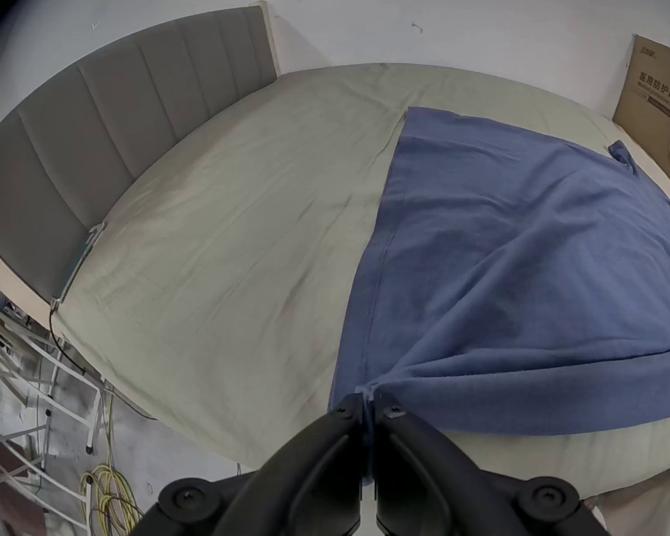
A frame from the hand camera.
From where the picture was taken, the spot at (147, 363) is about 17.0cm away.
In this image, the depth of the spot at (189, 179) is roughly 35.3cm.
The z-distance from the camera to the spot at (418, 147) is 29.2cm.
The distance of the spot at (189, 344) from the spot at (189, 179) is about 29.1cm.
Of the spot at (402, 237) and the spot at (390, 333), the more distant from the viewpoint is the spot at (402, 237).
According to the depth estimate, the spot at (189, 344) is 17.5cm from the camera.
